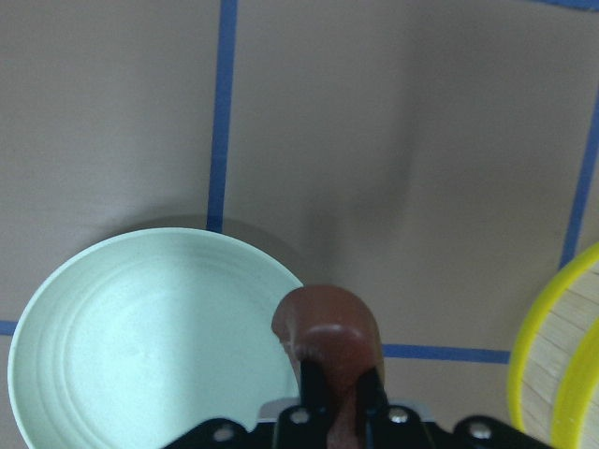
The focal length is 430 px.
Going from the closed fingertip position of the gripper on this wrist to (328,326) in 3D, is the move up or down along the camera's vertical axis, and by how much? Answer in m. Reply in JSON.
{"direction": "up", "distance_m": 0.024}

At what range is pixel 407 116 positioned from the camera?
0.897ft

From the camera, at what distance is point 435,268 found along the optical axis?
293mm

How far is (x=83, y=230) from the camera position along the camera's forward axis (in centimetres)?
27.1

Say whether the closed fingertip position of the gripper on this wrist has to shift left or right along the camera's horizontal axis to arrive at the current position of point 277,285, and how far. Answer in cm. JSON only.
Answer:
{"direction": "left", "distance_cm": 2.8}

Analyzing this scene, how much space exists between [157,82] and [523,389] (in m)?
0.310

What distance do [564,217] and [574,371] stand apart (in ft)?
0.337

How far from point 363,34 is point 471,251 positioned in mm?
157

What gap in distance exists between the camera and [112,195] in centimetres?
26.8

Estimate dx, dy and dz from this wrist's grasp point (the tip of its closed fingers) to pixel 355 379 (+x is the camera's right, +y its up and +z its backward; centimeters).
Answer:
(0.5, 0.8, 1.9)

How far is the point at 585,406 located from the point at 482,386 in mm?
82

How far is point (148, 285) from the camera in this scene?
0.907ft

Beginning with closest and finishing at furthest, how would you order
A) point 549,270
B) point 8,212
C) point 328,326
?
point 328,326, point 8,212, point 549,270

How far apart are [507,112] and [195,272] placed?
0.739 ft

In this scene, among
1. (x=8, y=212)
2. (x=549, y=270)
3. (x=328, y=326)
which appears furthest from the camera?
(x=549, y=270)

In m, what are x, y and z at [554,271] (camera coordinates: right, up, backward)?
(0.175, -0.033, -0.301)

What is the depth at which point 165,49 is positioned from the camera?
25.5 centimetres

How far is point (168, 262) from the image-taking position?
273 mm

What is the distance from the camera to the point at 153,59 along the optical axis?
256 millimetres

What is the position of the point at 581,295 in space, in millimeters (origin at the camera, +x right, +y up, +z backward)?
(176, -45, -272)

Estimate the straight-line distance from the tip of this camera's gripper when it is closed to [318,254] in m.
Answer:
0.130

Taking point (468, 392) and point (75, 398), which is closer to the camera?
point (75, 398)

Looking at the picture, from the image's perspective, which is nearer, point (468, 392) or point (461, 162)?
point (461, 162)

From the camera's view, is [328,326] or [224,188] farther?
[224,188]

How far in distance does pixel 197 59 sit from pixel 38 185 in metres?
0.124

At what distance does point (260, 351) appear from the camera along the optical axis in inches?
11.44

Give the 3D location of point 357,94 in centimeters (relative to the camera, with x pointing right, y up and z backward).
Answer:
(3.4, 8.0, -26.9)
